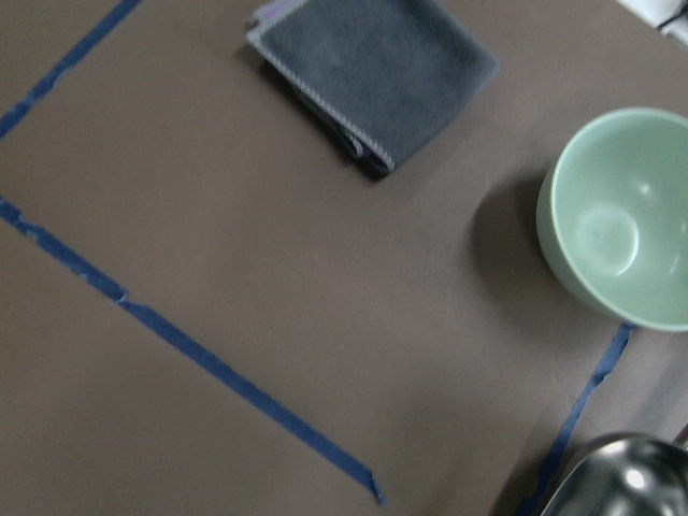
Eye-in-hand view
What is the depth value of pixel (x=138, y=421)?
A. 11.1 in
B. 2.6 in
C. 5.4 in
A
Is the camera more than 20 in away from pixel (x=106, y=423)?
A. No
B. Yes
A
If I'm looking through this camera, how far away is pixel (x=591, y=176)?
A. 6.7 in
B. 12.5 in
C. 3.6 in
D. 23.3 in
B
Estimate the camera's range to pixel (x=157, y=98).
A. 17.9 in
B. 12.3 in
B
